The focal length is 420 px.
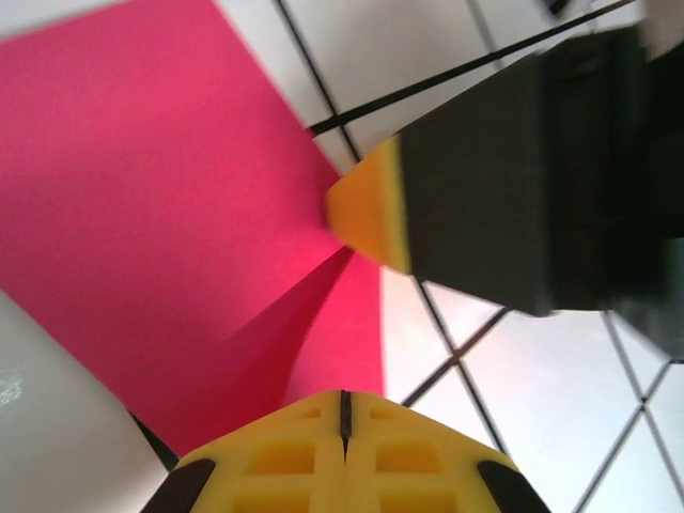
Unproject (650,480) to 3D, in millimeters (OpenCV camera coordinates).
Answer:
(166, 118, 224)

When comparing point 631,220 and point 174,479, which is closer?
point 174,479

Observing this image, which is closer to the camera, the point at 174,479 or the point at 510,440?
the point at 174,479

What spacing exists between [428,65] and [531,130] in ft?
0.327

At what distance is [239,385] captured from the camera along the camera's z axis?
0.123 m

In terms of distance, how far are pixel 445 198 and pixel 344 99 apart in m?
0.072

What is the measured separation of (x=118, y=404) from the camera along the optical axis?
0.351 ft

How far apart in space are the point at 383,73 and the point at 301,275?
8.7 cm

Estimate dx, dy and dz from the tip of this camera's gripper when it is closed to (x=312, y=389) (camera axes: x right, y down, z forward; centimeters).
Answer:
(-1.0, 0.7, 4.0)

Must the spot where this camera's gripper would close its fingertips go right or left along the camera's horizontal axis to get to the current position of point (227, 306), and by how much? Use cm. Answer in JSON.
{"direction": "left", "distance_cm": 3.4}

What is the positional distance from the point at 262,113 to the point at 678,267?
115 mm

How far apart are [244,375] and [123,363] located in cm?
3.2

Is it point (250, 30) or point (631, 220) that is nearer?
point (631, 220)

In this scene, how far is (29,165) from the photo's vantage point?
0.338 ft

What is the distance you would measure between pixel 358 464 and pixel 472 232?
5.9 cm

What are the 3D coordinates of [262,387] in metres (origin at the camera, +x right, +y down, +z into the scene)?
(-0.023, 0.038, 0.126)

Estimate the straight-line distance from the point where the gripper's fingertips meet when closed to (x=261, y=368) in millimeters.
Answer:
41

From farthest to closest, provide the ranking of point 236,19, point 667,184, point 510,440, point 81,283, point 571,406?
point 571,406 → point 510,440 → point 236,19 → point 81,283 → point 667,184

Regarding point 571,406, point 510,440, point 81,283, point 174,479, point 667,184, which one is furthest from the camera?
point 571,406

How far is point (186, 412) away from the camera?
0.115 m

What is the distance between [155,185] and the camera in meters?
0.117

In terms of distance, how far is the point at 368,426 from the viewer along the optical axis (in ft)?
0.244

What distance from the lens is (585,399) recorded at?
8.01 inches

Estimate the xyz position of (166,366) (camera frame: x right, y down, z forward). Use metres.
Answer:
(-0.047, 0.029, 0.113)

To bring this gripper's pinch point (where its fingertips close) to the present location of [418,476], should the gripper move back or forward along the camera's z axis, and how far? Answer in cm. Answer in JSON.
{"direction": "back", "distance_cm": 3.3}

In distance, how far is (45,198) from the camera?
0.104 meters

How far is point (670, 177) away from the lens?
8.1 cm
